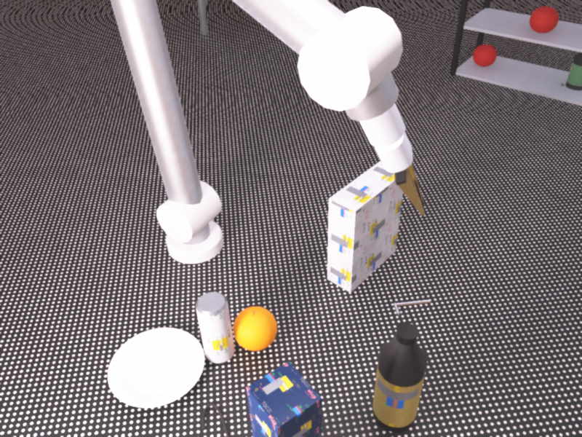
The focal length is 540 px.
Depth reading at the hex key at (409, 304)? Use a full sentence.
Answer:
Seen from the camera, the hex key at (409, 304) lies at a depth of 1.058 m.
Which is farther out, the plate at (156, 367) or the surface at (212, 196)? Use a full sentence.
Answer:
In this photo, of the plate at (156, 367) and the surface at (212, 196), the more distant one is the surface at (212, 196).
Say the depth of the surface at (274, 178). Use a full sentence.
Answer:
From the viewpoint of this photo, the surface at (274, 178) is 1.418 m away.
